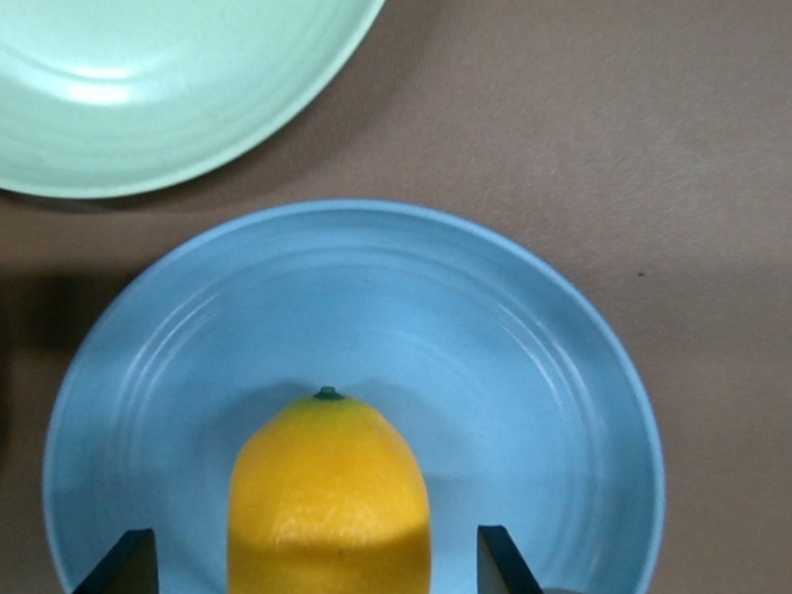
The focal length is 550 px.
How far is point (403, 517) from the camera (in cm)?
14.7
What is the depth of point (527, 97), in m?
0.173
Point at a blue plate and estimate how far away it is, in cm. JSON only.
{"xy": [561, 407], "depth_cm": 17.9}
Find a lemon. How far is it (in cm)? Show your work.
Pixel: (329, 531)
Opposite edges: (228, 531), (430, 531)
Apparent size = 430 − 228 = 202 px
Actual size ≈ 5.6 cm
Depth = focal length × actual size / apparent size = 550 × 5.6 / 202 = 15.2 cm
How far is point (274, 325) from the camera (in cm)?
17.9
